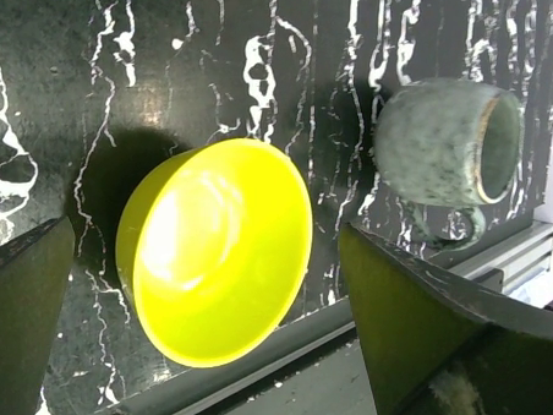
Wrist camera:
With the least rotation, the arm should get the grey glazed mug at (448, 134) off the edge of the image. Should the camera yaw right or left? left
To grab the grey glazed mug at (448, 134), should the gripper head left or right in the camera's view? right
